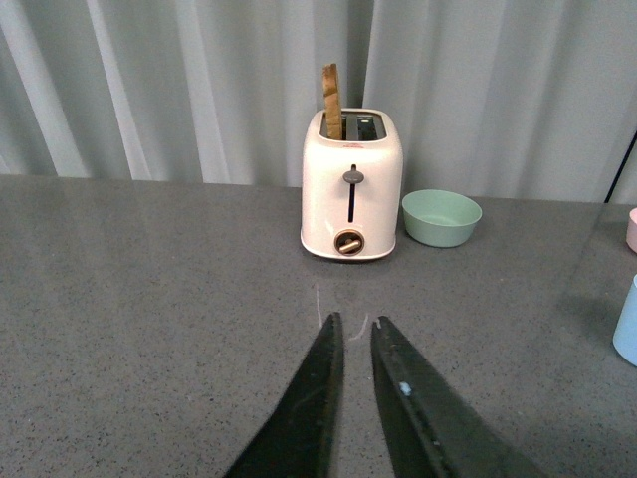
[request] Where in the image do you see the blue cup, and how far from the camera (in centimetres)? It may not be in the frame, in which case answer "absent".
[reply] (627, 321), 40.5 centimetres
